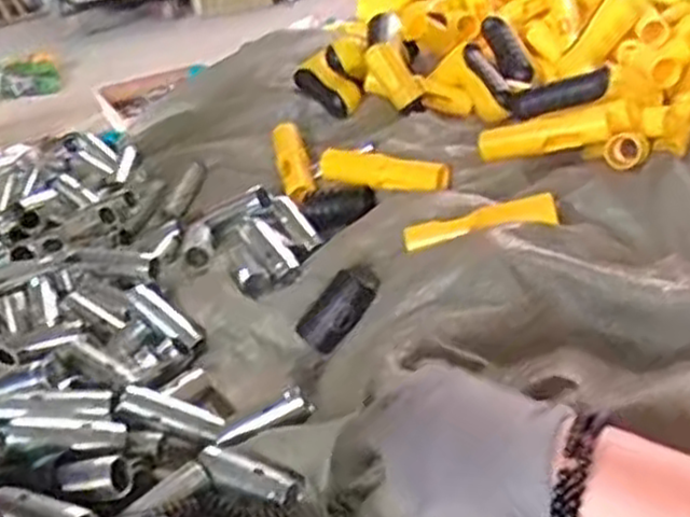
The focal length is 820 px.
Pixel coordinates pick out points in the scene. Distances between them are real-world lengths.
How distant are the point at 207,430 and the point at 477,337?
7.64 inches

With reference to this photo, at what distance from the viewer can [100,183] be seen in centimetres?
95.4

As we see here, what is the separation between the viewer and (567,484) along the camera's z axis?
1.107 feet

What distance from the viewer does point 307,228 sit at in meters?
0.734

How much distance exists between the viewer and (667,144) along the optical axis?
73.8 cm

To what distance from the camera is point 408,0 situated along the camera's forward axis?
3.632 feet

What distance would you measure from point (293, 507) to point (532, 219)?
0.285 metres

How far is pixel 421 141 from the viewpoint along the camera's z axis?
787 mm

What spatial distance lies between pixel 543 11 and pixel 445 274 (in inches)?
22.16

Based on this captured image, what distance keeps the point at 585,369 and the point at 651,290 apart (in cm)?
7.4

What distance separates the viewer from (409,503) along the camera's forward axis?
0.397 m

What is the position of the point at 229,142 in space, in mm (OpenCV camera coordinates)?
(-126, -126, 900)

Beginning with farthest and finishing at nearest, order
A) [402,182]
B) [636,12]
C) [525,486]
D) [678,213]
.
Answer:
1. [636,12]
2. [402,182]
3. [678,213]
4. [525,486]

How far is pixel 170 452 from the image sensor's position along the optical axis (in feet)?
1.822

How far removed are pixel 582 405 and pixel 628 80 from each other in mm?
385

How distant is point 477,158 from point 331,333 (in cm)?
24.6

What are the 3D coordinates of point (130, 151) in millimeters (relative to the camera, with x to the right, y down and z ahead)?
(-252, -127, 983)

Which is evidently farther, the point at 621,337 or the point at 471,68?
the point at 471,68

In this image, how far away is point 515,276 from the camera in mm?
564

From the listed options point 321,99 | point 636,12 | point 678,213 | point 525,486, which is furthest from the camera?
point 321,99

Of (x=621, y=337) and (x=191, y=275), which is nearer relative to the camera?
(x=621, y=337)

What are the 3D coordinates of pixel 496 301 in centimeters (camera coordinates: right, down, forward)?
(10.2, 2.9, 55.0)

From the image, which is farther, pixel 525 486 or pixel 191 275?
pixel 191 275
